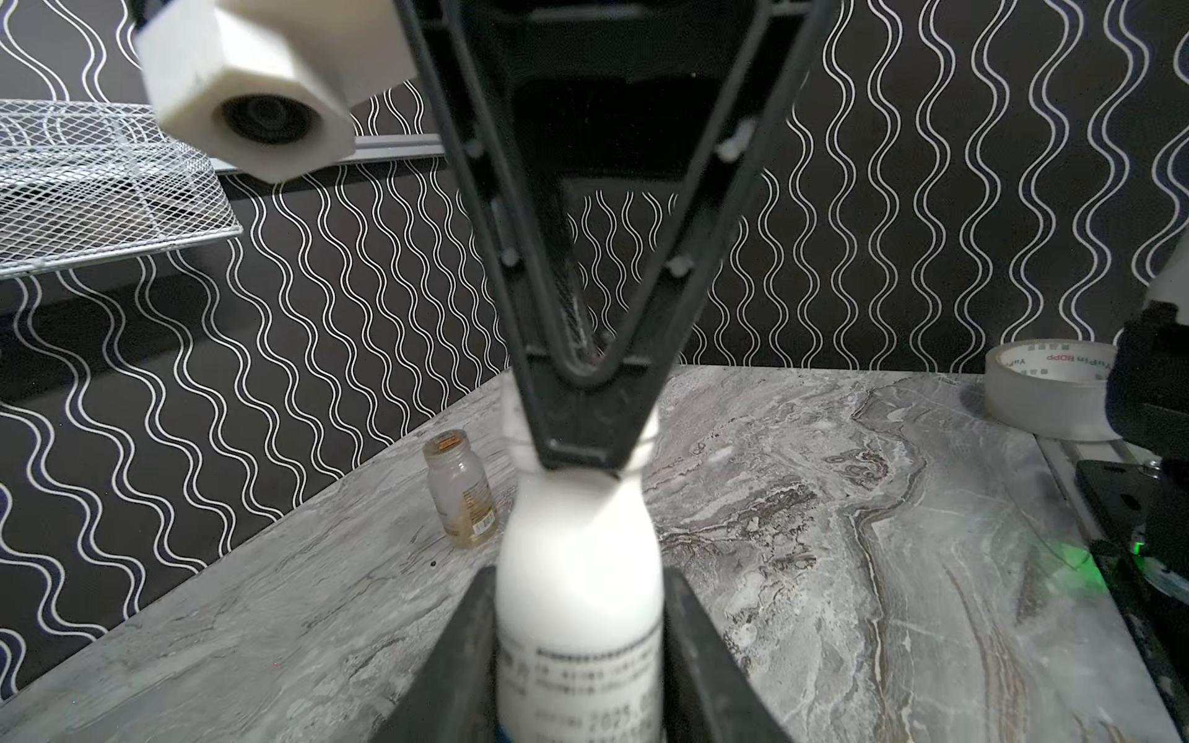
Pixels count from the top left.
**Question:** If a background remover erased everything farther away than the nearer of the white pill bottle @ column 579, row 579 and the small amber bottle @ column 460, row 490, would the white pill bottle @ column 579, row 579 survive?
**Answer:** yes

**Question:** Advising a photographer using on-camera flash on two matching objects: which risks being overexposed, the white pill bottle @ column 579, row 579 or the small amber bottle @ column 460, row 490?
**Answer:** the white pill bottle

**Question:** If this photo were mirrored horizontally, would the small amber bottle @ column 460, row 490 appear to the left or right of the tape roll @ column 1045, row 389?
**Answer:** right

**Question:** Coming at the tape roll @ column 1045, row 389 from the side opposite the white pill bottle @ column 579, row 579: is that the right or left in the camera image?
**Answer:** right

